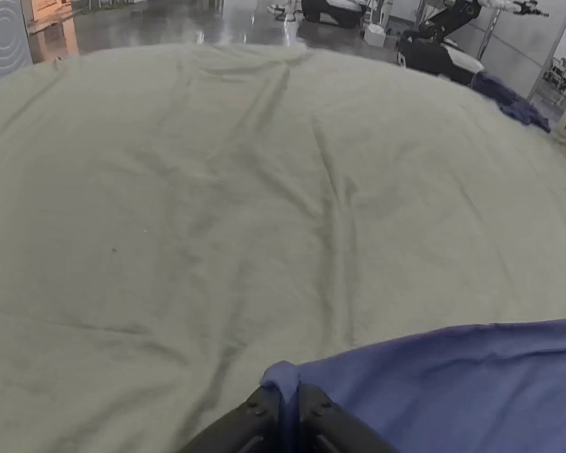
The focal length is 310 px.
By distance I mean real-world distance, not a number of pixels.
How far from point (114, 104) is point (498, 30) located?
3692mm

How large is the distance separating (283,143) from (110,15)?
536.2 cm

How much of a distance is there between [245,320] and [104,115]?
0.40 metres

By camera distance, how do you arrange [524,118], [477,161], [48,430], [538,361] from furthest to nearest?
[524,118] > [477,161] > [538,361] > [48,430]

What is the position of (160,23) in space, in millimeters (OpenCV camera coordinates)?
(-1455, -2466, 3001)

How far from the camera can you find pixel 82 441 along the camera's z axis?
5.46 inches

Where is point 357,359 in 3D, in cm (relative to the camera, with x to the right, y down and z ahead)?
(4.4, 7.8, 16.5)

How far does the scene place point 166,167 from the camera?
32.8 cm

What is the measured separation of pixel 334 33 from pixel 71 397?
3749 mm

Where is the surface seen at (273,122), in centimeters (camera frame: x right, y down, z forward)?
(-1.4, -14.8, 42.2)

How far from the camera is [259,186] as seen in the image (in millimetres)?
320

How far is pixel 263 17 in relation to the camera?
331.0 cm

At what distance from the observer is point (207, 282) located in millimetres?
236

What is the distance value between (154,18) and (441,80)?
13.106ft

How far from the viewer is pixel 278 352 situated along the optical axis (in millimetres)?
203

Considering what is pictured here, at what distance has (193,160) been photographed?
1.120 ft

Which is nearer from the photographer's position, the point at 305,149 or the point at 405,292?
the point at 405,292

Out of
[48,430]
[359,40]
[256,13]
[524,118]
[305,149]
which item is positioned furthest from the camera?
[256,13]

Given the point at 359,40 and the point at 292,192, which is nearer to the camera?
the point at 292,192

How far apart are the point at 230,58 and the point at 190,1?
508.1 centimetres

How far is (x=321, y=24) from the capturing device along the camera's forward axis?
3.31m

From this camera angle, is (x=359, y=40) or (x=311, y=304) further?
(x=359, y=40)

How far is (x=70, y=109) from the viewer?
1.393ft
